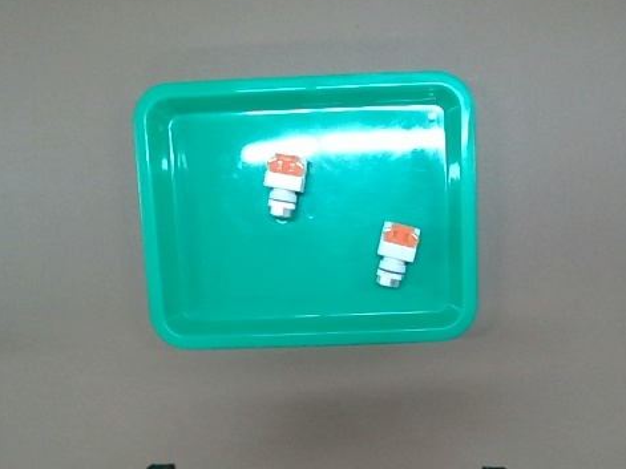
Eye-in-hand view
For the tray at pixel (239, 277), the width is 33.0cm.
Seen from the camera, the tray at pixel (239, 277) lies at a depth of 54.5cm.
